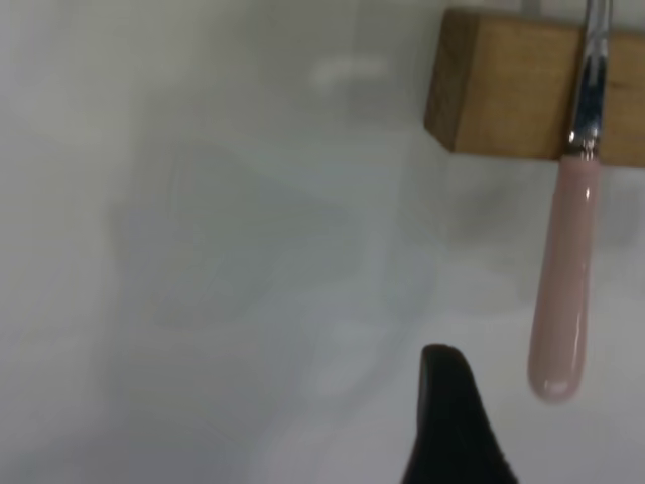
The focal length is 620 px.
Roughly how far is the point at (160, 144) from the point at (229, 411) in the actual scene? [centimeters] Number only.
9.5
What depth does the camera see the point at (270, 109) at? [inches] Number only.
7.1
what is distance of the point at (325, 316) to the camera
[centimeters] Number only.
20.5
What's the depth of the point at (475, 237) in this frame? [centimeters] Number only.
20.0
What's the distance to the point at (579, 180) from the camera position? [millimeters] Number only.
148
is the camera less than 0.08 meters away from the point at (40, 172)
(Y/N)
N
